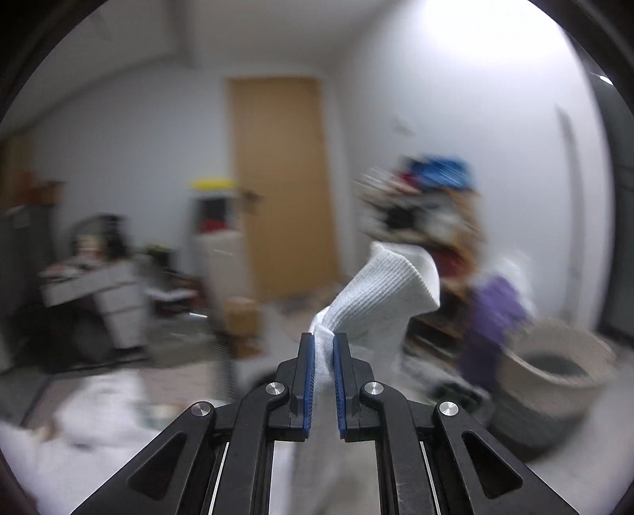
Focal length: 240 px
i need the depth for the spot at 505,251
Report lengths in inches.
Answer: roughly 36.4 inches
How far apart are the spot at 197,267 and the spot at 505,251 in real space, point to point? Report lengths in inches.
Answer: roughly 83.6 inches
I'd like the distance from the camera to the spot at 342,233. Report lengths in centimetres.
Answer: roughly 236.4 centimetres
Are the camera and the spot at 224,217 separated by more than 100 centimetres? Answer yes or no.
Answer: yes
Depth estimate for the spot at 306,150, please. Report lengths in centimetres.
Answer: roughly 203.9 centimetres
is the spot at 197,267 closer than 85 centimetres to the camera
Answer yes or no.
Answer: no
